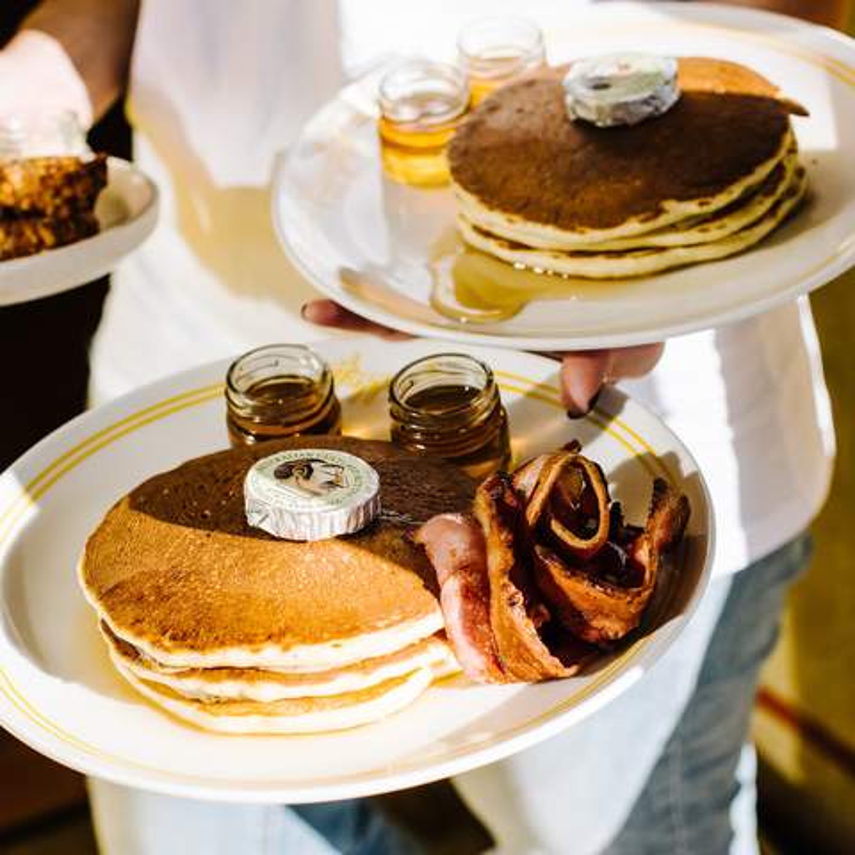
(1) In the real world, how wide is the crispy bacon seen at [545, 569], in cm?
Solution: 8.4 centimetres
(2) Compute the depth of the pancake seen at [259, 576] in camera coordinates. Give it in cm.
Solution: 70.6 centimetres
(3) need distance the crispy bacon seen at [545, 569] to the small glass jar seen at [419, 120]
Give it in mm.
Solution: 301 millimetres
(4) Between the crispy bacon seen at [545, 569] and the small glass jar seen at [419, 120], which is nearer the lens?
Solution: The crispy bacon
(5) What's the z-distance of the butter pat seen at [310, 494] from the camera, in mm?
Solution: 718 millimetres
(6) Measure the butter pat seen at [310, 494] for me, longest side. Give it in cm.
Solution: 4.4 centimetres
